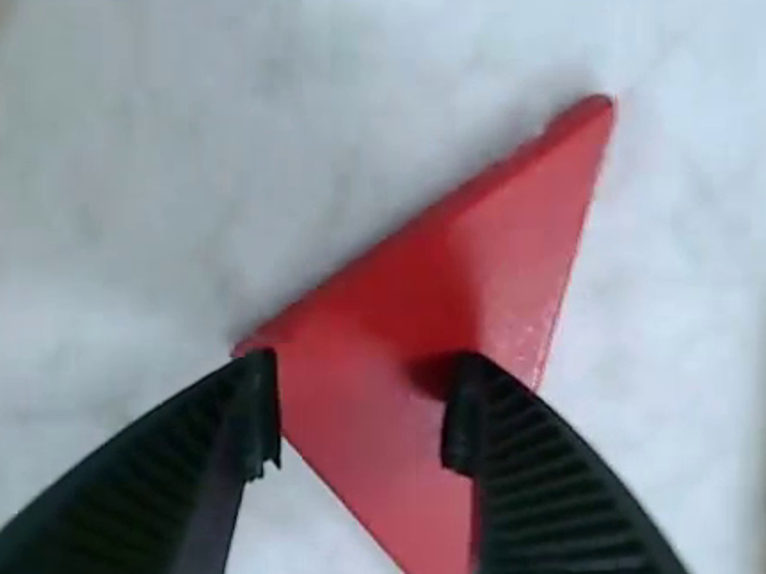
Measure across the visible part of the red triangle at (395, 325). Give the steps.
Actual size ≈ 4.3 cm
Edges: (302, 298), (544, 369)
Apparent size = √((544 − 302)² + (369 − 298)²) = 252 px
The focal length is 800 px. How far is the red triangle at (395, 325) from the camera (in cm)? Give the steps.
Depth = focal length × actual size ÷ apparent size = 800 × 4.3 ÷ 252 = 13.7 cm
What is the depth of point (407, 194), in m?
0.13
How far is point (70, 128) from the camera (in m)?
0.13
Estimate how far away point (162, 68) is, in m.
0.12
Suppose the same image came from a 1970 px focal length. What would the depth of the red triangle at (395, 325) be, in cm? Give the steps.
Depth = focal length × actual size ÷ apparent size = 1970 × 4.3 ÷ 252 = 33.6 cm
